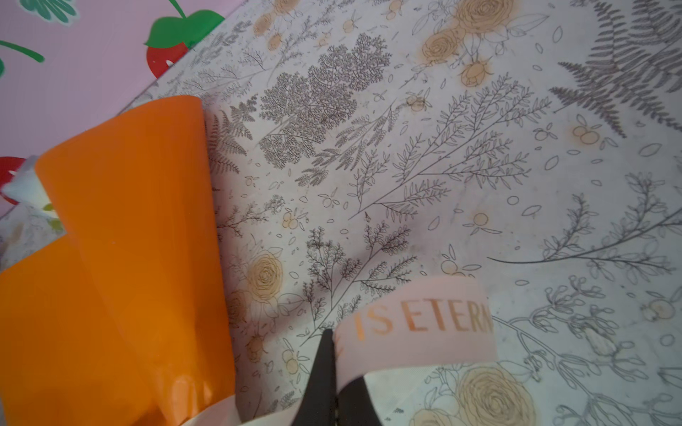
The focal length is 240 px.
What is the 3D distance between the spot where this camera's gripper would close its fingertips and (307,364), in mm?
112

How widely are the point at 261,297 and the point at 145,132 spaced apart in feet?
0.607

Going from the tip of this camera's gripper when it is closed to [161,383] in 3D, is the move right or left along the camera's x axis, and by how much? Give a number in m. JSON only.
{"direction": "left", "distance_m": 0.117}

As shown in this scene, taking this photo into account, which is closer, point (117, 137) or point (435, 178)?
point (435, 178)

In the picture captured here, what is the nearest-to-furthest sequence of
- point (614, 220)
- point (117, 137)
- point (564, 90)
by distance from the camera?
1. point (614, 220)
2. point (564, 90)
3. point (117, 137)

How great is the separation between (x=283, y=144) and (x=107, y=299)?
184 mm

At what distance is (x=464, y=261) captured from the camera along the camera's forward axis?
160 mm

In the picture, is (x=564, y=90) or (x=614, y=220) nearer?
(x=614, y=220)

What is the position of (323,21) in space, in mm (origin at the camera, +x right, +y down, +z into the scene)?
(-15, -189, 260)

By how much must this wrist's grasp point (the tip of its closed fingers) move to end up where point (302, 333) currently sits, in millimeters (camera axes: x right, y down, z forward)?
(-27, 44, 98)

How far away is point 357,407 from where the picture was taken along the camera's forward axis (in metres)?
0.059

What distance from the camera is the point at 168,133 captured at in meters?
0.232

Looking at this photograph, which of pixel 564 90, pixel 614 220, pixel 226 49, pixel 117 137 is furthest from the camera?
pixel 226 49

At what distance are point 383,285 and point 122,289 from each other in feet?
0.648

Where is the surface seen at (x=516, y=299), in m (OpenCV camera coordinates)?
(0.109, 0.053, 0.145)

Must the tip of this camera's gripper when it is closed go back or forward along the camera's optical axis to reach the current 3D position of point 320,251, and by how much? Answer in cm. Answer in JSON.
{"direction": "forward", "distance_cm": 10.7}

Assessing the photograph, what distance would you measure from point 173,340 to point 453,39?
0.304 metres

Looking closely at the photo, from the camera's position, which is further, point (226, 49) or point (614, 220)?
point (226, 49)

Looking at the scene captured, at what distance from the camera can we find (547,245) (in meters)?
0.145

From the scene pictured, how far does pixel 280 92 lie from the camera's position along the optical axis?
10.30 inches

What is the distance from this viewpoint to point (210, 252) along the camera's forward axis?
0.682 ft

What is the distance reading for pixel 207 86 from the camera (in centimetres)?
31.4

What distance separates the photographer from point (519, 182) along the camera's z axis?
0.158m

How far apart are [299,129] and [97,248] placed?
19.4 cm

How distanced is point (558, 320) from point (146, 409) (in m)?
0.309

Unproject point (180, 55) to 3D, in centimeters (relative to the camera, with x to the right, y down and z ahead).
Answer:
(-25.2, -22.9, 38.4)

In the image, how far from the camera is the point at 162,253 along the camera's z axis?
18.6 centimetres
